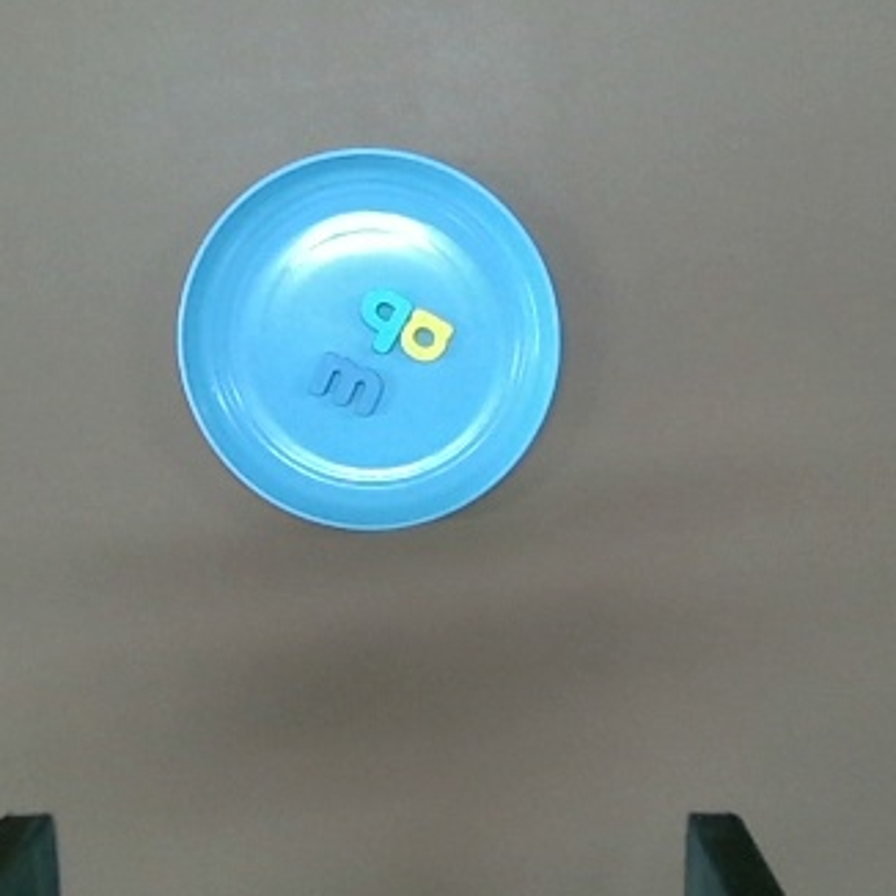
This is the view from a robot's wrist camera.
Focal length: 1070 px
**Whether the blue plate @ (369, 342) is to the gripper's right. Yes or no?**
no

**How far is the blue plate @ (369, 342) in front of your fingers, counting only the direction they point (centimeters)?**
41.4 cm

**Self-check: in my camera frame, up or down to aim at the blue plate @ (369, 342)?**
up

